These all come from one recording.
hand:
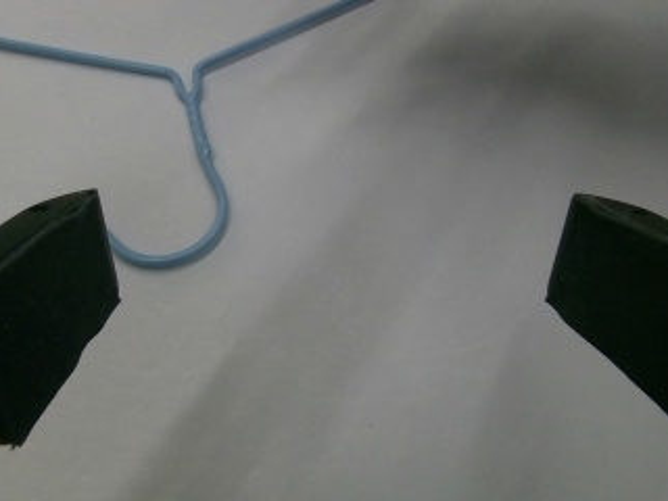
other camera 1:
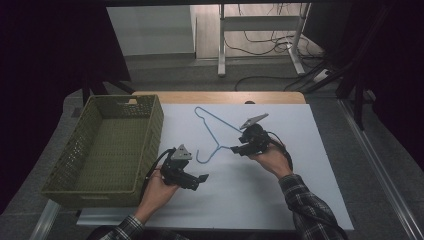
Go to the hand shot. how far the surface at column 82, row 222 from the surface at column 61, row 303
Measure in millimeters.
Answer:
15mm
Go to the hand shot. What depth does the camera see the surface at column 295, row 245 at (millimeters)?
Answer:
176mm
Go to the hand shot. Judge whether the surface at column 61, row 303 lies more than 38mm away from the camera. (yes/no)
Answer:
Yes
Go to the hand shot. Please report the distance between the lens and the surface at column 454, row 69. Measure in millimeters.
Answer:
237mm
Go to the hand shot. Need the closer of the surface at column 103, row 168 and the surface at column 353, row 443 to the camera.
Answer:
The surface at column 353, row 443
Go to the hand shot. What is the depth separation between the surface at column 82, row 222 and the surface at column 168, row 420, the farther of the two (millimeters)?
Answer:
64mm
